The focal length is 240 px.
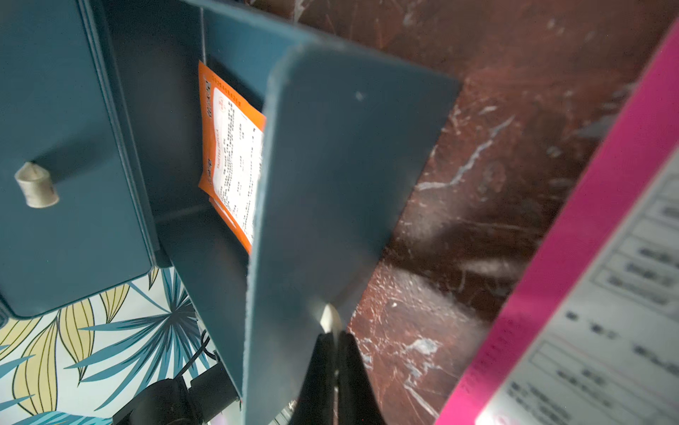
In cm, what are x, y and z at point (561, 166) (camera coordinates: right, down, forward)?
(6.2, -1.1, 6.5)

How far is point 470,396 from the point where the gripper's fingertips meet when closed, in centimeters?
5.3

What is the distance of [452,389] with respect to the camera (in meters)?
0.108

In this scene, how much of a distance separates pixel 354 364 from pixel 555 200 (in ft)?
0.245

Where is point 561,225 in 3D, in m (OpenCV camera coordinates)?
(0.059, 0.004, 0.061)

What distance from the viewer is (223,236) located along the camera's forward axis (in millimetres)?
237

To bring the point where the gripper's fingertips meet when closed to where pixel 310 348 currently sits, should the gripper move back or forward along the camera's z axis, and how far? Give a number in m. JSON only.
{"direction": "forward", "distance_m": 0.023}

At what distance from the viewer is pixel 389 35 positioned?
90 millimetres

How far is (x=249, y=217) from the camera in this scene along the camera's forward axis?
0.186m

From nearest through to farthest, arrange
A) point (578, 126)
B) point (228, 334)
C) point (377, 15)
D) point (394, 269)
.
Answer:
point (578, 126)
point (377, 15)
point (394, 269)
point (228, 334)

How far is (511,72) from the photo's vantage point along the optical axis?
2.65 inches

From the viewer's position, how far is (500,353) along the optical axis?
7.9cm

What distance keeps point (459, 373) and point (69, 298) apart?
0.242 metres

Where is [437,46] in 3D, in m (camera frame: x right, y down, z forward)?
(0.034, -0.050, 0.079)

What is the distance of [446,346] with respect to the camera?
10.5 cm

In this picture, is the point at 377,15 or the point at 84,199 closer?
the point at 377,15

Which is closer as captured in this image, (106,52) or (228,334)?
(106,52)

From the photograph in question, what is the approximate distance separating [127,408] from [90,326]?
30.4 centimetres

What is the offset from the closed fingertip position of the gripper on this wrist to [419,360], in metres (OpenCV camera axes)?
(0.042, 0.019, 0.023)

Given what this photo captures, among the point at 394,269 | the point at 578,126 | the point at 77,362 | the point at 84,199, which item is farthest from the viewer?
the point at 77,362

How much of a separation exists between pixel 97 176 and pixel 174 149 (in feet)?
0.247

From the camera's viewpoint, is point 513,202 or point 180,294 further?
point 180,294

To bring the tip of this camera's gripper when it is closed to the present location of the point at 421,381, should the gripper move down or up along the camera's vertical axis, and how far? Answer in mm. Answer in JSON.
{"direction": "down", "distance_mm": 31}

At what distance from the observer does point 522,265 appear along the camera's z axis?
7.8 cm

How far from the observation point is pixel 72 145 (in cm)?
12.5
